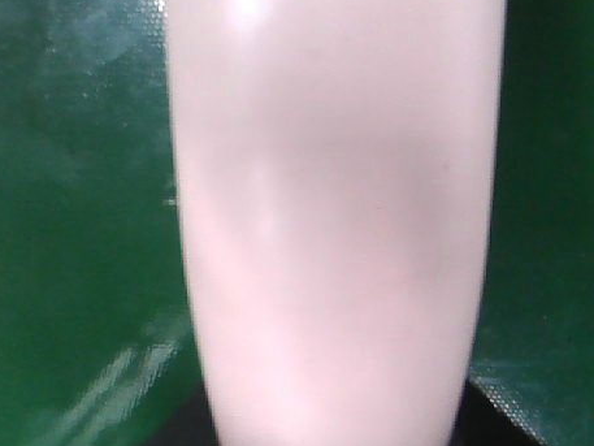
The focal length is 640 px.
Taking depth into account, the spot at pixel (x=261, y=432) and the spot at pixel (x=224, y=111) are 4 cm apart.
The estimated depth of the spot at pixel (x=261, y=432) from the camera is 8 cm.
Seen from the camera, the spot at pixel (x=239, y=11) lies at a depth of 7 cm.
